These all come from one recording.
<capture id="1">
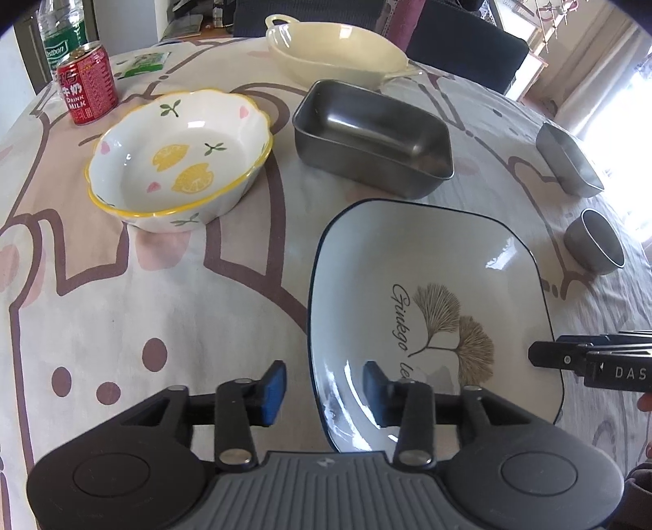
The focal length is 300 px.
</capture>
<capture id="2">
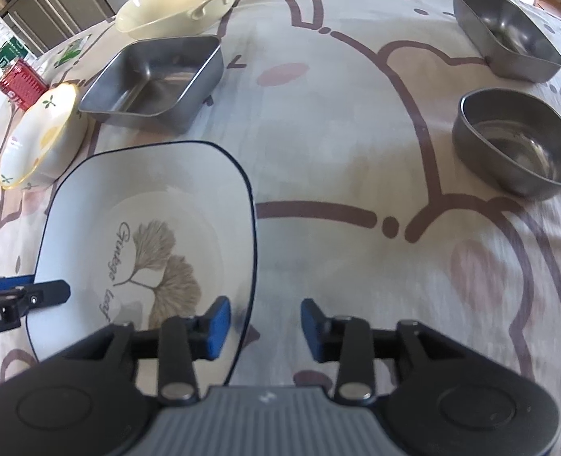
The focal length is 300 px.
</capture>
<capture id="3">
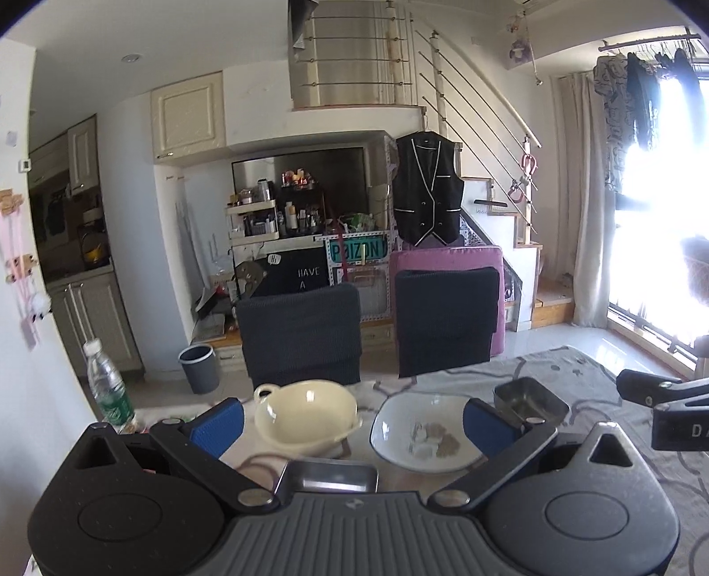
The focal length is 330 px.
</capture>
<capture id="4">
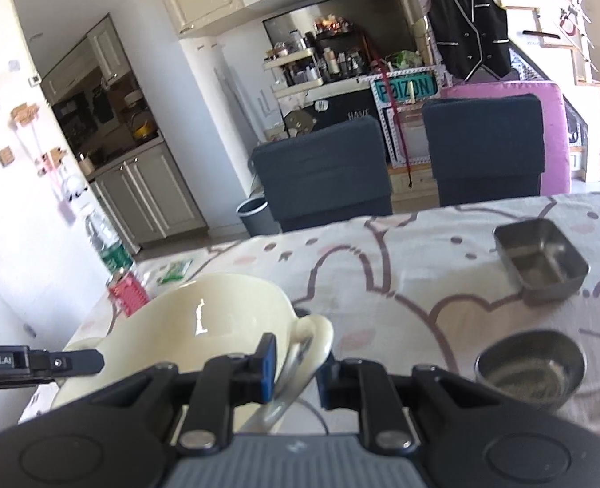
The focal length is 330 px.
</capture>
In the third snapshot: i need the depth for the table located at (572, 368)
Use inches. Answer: 25.8 in
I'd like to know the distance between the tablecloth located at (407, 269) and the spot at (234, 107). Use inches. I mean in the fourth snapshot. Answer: 89.0 in
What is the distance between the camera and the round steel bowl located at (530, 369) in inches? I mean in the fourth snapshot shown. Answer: 10.4 in
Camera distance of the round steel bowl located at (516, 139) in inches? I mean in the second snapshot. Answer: 8.0 in
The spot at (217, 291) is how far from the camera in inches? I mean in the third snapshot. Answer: 95.4 in
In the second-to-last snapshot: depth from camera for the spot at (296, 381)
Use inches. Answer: 42.5 in
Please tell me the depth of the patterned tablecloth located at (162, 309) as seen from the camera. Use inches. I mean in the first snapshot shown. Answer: 7.3 in
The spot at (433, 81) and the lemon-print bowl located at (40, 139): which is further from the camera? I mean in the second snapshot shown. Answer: The lemon-print bowl located at (40, 139)
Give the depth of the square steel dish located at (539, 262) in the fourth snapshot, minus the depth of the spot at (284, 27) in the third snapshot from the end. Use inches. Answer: 3.2 in
